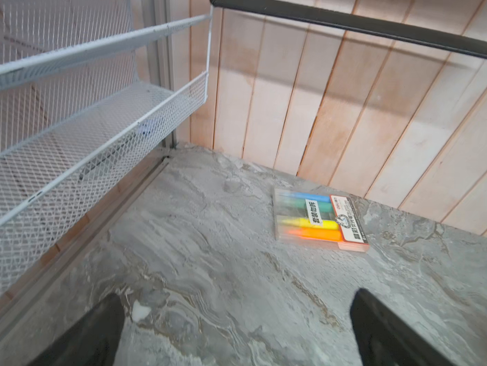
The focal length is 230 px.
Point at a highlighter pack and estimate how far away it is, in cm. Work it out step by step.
Position in the image: (316, 219)
Edge pixels: (274, 215), (360, 224)
Size in pixels = √((360 - 274)² + (224 - 215)²) = 86 px
Physical size ≈ 13.4 cm
Distance = focal length × physical size / size in pixels = 230 × 13.4 / 86 = 35.8 cm
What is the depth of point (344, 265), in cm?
32.2
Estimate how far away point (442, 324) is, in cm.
28.0
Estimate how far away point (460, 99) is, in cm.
33.5
